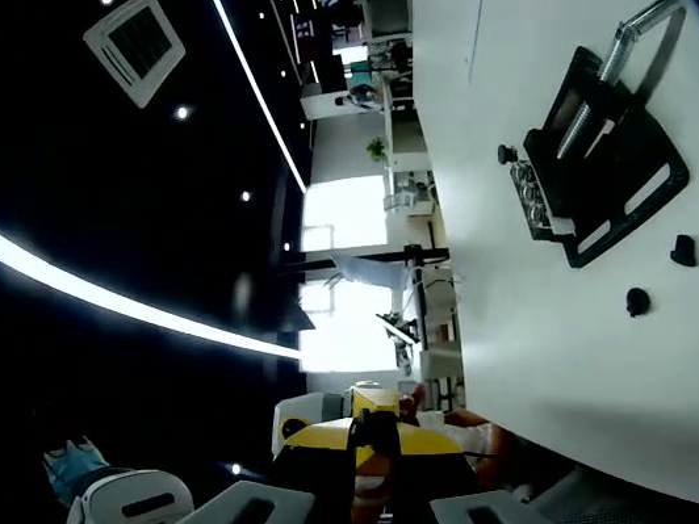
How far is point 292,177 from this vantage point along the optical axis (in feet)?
14.292

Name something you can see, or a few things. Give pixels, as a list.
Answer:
- black vise [601, 168]

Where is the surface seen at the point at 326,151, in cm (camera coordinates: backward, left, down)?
(-499.5, 45.0, -210.2)

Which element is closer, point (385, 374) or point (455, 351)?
point (455, 351)

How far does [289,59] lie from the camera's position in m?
3.929

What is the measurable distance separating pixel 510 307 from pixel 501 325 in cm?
4.8

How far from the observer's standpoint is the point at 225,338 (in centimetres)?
191.3

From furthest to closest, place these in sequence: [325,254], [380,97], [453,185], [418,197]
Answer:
[325,254]
[418,197]
[380,97]
[453,185]

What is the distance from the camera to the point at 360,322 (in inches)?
167.37

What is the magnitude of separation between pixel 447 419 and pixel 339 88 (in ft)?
11.954

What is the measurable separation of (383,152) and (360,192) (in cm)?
114.7

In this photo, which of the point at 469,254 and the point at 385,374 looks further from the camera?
the point at 385,374

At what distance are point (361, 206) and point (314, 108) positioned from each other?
2.056 metres

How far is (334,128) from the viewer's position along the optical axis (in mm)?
5067

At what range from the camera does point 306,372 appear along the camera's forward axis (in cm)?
424.9

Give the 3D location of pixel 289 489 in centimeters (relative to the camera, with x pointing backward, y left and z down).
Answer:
(-5.7, 1.8, 6.2)

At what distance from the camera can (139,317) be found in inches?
48.78

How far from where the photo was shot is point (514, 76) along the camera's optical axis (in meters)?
0.246
